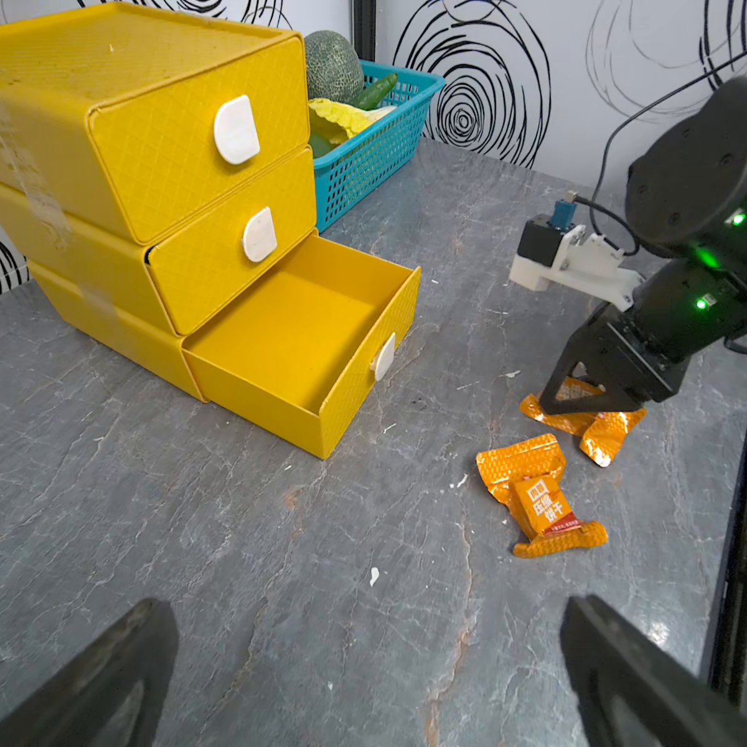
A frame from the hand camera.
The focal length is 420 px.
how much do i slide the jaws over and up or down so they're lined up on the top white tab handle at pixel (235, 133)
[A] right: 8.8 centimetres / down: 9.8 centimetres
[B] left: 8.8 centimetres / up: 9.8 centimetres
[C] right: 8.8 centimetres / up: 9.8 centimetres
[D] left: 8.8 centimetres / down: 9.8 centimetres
[B] left: 8.8 centimetres / up: 9.8 centimetres
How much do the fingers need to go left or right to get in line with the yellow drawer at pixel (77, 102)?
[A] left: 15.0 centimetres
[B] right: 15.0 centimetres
[A] left: 15.0 centimetres
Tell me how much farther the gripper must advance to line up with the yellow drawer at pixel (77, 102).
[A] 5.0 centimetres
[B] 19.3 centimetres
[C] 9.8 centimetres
[B] 19.3 centimetres
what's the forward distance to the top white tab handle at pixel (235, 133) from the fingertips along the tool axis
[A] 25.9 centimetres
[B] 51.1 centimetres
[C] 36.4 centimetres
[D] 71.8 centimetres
[A] 25.9 centimetres
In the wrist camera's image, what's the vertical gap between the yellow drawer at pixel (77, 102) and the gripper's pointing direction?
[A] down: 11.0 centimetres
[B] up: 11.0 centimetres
[B] up: 11.0 centimetres
